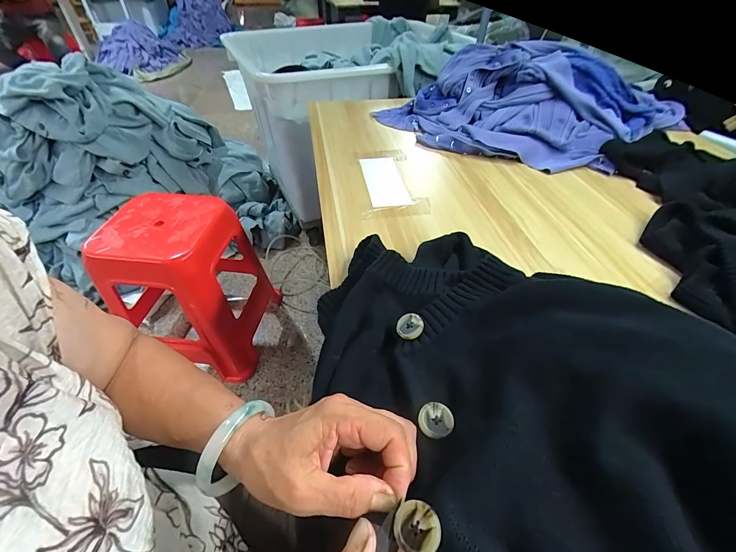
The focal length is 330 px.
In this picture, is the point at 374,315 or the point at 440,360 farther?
the point at 374,315

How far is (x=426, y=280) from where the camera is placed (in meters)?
0.371

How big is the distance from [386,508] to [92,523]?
17.2cm

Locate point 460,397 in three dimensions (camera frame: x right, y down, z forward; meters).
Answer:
(0.071, 0.094, 0.255)

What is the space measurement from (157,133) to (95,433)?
4.964 feet

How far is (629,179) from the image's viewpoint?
0.713 metres

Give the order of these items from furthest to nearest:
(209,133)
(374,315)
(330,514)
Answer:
1. (209,133)
2. (374,315)
3. (330,514)

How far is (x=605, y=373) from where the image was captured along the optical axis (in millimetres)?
215

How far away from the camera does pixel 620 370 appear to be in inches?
8.39

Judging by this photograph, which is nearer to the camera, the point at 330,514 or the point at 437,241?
the point at 330,514

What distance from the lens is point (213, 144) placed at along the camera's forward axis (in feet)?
5.332

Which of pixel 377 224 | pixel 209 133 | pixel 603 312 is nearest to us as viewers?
pixel 603 312

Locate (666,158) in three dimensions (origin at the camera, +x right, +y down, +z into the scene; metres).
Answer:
(0.661, -0.261, 0.729)

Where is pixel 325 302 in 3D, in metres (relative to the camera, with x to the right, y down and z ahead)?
(-0.053, 0.034, 0.414)

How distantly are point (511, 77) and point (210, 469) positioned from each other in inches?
41.19

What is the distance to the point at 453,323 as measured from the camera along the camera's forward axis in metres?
0.308

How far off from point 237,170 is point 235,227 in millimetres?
763

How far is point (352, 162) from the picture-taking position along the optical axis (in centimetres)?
75.0

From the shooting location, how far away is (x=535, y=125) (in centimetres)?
77.1

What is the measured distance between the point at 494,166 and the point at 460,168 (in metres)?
0.088

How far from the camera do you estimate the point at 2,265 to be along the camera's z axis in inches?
7.47

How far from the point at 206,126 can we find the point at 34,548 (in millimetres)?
1765

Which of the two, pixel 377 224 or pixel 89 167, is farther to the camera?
pixel 89 167
